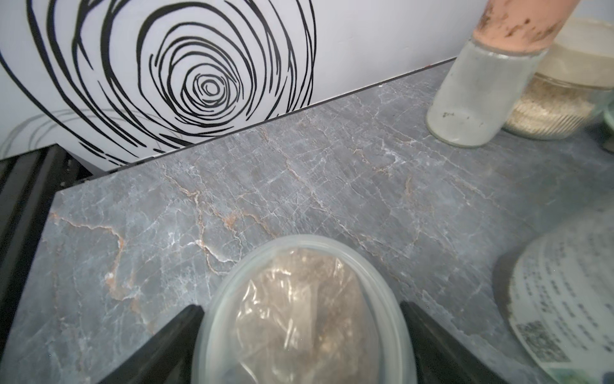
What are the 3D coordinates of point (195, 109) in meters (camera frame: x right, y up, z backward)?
(-0.138, 0.100, -0.281)

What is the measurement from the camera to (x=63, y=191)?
0.689ft

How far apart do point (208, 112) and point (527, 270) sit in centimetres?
33.5

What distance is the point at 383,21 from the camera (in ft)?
0.998

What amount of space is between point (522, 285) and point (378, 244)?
0.078 metres

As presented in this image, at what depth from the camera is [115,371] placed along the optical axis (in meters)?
0.060

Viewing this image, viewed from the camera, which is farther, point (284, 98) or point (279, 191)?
point (284, 98)

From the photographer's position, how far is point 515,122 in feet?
0.676

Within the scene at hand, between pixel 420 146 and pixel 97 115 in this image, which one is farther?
pixel 97 115

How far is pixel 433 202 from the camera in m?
0.178

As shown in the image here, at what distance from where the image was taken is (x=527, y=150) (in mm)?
204

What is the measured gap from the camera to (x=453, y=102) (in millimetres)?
192

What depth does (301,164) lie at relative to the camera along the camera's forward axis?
0.211 m

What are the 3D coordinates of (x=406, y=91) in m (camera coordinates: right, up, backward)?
(0.133, 0.117, -0.270)

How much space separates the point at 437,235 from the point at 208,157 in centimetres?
21.9

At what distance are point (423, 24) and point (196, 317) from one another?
443mm

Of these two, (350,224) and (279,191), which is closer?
(350,224)
